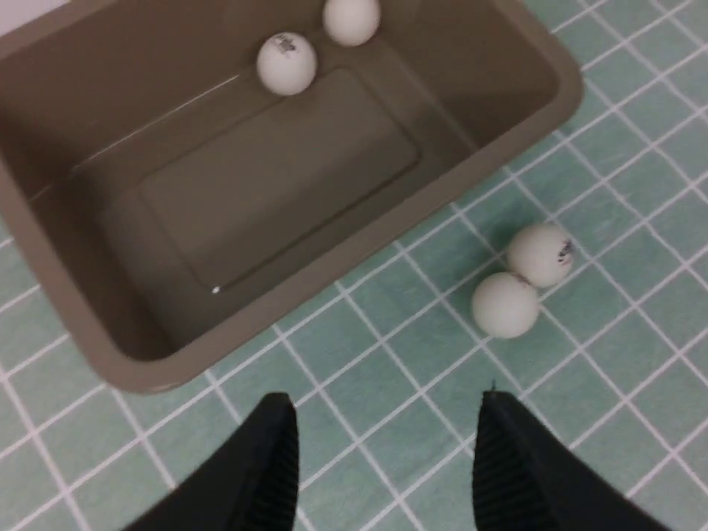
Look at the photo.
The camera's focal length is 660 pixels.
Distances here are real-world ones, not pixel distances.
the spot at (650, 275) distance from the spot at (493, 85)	15.9 cm.
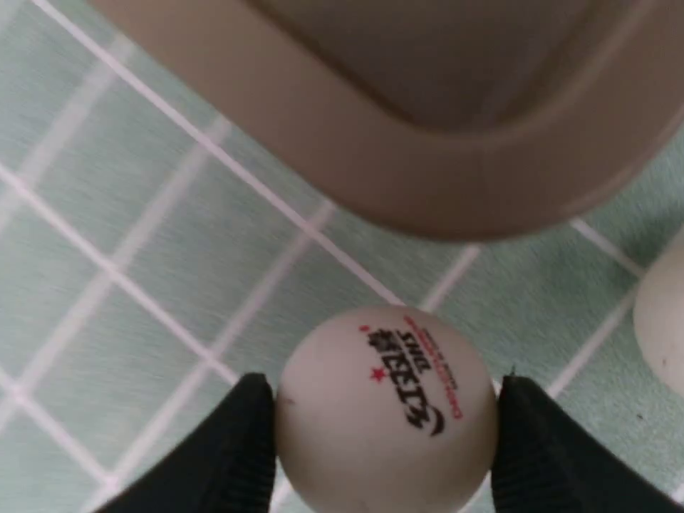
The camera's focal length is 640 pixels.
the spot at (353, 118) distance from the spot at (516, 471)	6.1 cm.
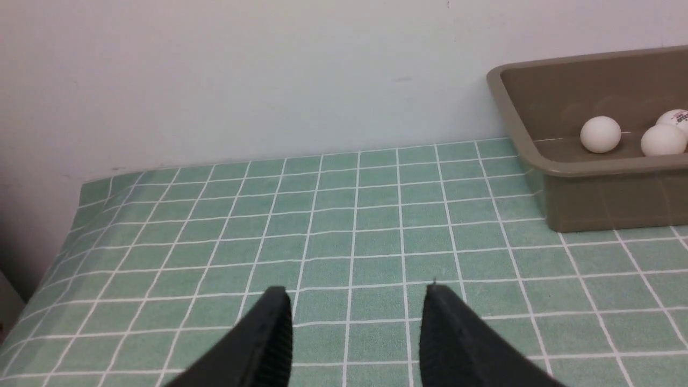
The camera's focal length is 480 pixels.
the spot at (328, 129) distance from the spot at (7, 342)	39.6 cm.
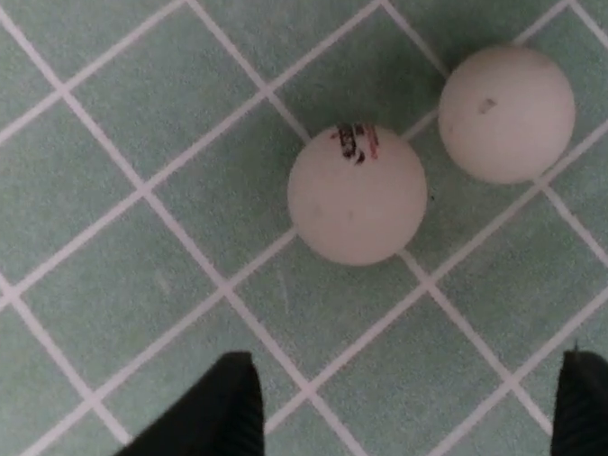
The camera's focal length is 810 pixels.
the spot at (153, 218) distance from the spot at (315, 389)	7.1 cm.
